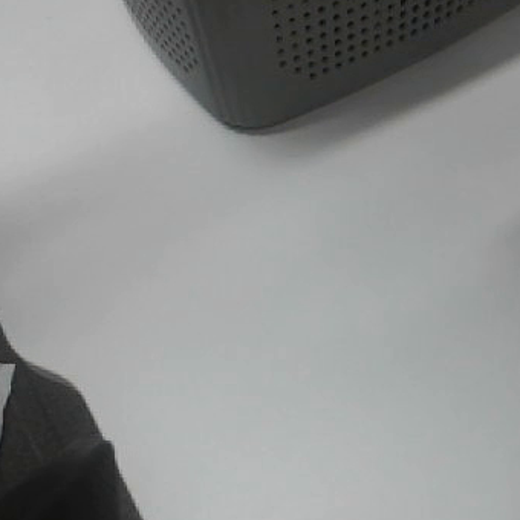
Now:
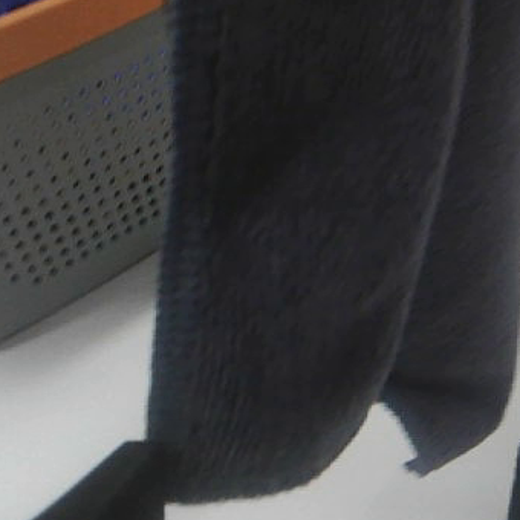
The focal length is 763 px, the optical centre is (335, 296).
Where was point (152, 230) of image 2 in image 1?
[408, 46]
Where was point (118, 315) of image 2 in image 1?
[367, 119]
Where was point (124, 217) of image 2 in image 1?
[389, 31]
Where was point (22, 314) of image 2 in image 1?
[294, 103]
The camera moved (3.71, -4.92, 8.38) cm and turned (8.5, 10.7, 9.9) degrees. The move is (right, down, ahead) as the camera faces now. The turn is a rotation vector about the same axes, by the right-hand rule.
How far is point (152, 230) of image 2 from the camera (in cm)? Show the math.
In image 1: (408, 46)
Lens distortion: small
Without the rotation = (408, 46) rotated by (-8.5, -10.7, -9.9) degrees = (232, 169)
Disparity in x = 232 - 152 = 80 px
Pixels from centre = 232 - 335 = -103 px
Depth = (focal length * move right - pixels from centre * move ahead) / disparity = (763 * 3.71 - (-103) * 8.38) / 80 = (2830.73 - (-863.14)) / 80 = 3693.87 / 80 = 46.2 cm
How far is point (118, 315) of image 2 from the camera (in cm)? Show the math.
In image 1: (367, 119)
Lens distortion: small
Without the rotation = (367, 119) rotated by (-8.5, -10.7, -9.9) degrees = (204, 243)
Disparity in x = 204 - 118 = 86 px
Pixels from centre = 204 - 335 = -131 px
Depth = (focal length * move right - pixels from centre * move ahead) / disparity = (763 * 3.71 - (-131) * 8.38) / 86 = (2830.73 - (-1097.78)) / 86 = 3928.51 / 86 = 45.7 cm
